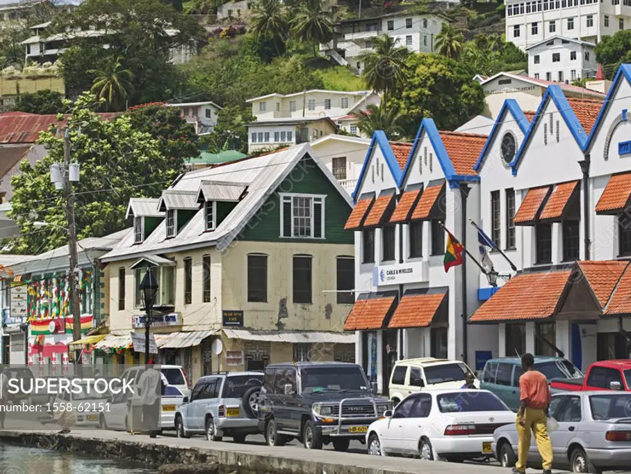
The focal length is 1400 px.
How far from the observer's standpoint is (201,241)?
56.0m

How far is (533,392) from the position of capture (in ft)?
73.6

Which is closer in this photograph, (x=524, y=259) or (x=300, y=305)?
(x=524, y=259)

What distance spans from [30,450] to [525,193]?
55.4ft

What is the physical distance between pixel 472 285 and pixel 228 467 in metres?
18.4

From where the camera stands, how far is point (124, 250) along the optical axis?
63.8 m

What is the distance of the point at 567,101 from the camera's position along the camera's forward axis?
1681 inches

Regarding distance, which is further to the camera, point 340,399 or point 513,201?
point 513,201

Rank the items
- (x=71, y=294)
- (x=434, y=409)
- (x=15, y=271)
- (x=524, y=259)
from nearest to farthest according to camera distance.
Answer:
(x=434, y=409) < (x=524, y=259) < (x=71, y=294) < (x=15, y=271)

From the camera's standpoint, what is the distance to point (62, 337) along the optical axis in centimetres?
6855

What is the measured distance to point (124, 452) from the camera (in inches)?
1401

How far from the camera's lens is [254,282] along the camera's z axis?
56091 mm

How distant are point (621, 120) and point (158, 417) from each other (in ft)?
50.5

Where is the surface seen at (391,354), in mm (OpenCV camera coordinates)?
(2696, 4161, 49753)

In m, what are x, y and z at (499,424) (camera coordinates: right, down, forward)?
(3.52, 3.58, 26.89)

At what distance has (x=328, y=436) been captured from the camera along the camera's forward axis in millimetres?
30782

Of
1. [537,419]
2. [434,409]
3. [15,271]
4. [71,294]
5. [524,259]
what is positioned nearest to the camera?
[537,419]

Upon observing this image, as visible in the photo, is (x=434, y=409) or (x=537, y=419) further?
(x=434, y=409)

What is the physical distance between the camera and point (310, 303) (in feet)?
186

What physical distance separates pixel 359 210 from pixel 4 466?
2071 centimetres

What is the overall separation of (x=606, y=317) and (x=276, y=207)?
21.4 m

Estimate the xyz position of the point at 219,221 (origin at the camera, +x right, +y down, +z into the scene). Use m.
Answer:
(-3.88, -0.62, 57.06)

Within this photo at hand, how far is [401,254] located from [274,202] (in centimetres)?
891
